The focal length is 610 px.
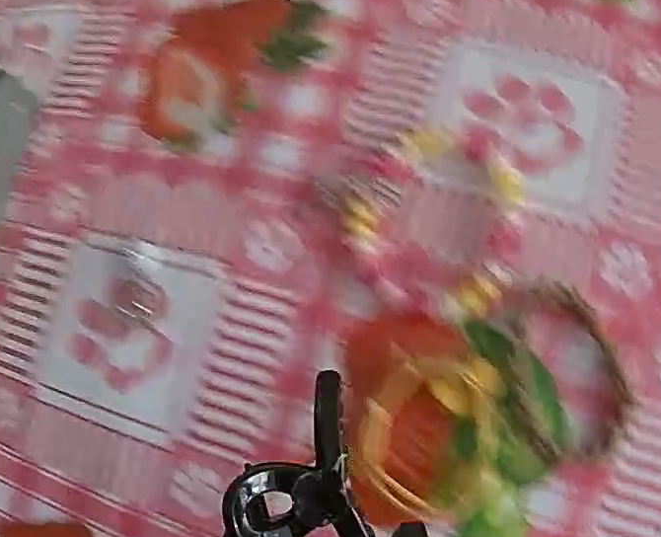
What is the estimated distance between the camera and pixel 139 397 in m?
0.246

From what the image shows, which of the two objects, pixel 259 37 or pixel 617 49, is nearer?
pixel 617 49

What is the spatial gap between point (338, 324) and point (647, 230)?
0.135m

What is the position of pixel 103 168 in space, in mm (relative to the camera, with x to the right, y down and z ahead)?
(-109, -52, 280)

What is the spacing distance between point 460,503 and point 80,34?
1.016ft

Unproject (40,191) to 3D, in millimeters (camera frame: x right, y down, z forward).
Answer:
(-145, -44, 285)

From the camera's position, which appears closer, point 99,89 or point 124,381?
point 124,381

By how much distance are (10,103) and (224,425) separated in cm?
20.7

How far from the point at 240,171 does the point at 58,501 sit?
16.9cm

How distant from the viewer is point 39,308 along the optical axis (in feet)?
0.876

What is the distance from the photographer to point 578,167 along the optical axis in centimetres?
24.2

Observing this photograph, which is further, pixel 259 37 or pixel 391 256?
pixel 259 37

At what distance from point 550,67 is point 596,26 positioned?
3.8 centimetres

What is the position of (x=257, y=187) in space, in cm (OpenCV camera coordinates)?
(-3.1, -3.6, 26.2)

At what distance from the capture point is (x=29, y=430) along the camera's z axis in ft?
0.827

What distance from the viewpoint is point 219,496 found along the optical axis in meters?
0.230

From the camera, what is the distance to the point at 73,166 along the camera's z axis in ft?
0.933

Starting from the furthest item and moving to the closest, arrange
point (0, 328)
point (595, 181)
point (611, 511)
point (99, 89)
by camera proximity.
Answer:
point (99, 89), point (0, 328), point (595, 181), point (611, 511)

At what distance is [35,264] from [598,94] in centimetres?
27.4

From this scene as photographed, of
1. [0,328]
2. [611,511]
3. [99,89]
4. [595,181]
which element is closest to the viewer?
[611,511]

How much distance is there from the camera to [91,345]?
0.256 meters

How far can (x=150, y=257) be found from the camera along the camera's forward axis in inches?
10.32

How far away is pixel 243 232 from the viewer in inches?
10.13
